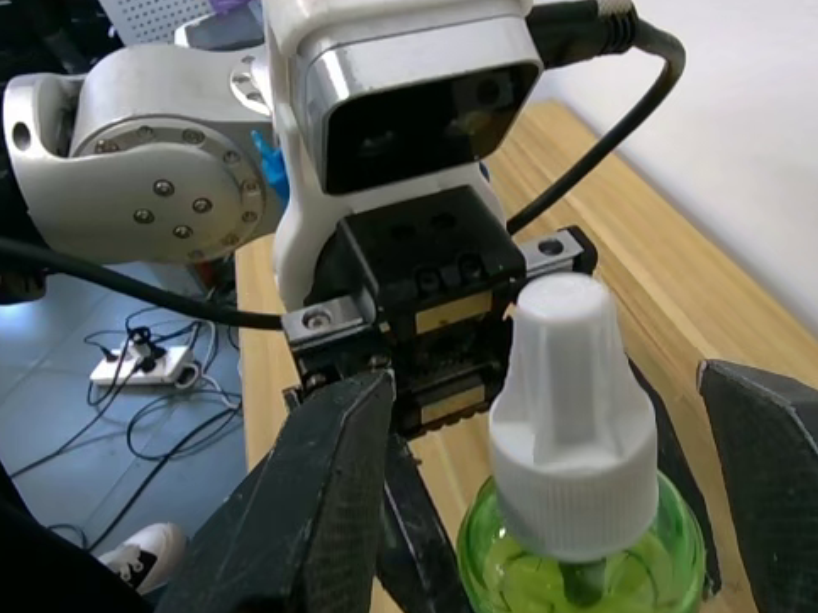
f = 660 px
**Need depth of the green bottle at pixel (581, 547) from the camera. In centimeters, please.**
The green bottle at pixel (581, 547) sits about 10 centimeters away.

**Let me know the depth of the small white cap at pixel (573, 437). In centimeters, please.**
About 10 centimeters from the camera.

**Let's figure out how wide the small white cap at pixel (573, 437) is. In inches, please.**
Around 1 inch, I'd say.

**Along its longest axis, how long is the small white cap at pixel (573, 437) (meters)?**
About 0.04 meters.

